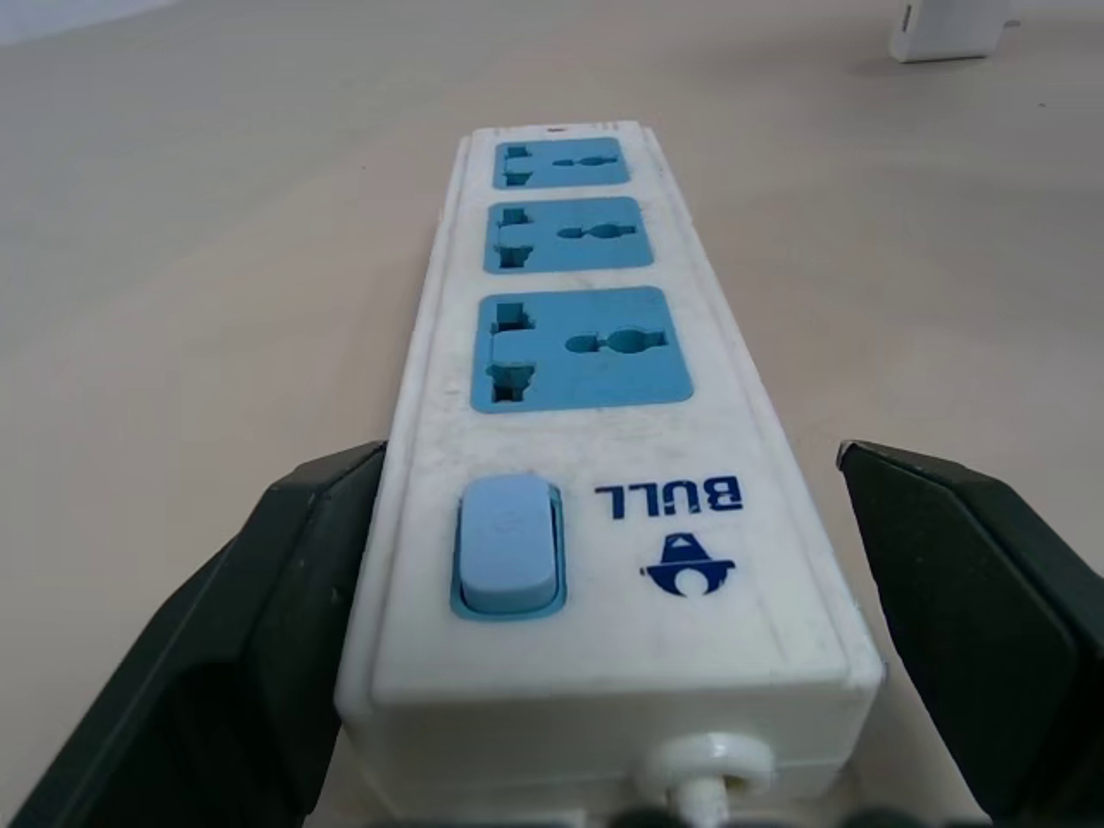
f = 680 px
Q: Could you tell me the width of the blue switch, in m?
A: 0.011 m
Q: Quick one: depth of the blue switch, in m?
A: 0.072 m
